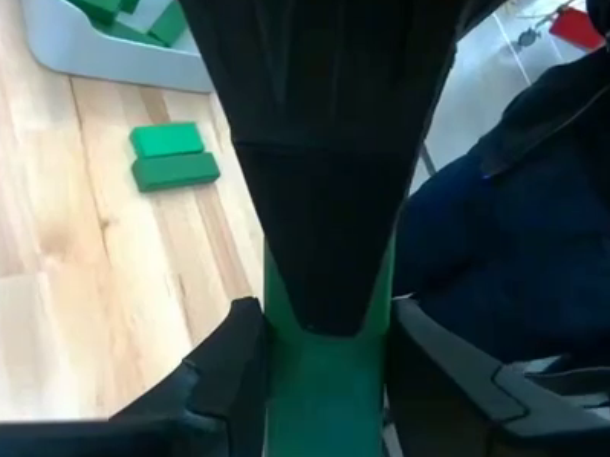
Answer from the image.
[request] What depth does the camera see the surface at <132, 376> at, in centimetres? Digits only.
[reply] 34.0
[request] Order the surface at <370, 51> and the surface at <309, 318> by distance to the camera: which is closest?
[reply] surface at <370, 51>
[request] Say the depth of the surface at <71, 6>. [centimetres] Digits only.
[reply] 34.1
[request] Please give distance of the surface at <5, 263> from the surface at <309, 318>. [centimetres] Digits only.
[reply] 30.4
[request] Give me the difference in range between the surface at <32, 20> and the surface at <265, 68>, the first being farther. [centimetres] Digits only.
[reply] 30.3
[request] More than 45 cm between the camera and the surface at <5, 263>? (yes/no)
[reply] no
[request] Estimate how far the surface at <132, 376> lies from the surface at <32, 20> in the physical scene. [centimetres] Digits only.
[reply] 28.1
